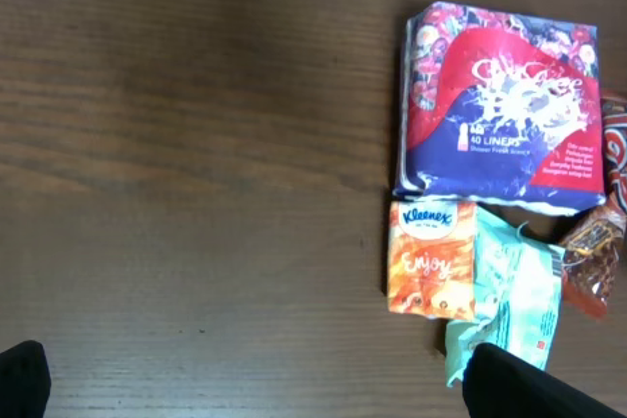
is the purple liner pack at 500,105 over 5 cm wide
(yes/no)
Yes.
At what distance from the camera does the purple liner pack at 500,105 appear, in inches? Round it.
Looks like 10 in.
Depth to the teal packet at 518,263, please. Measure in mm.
It's roughly 285 mm from the lens.
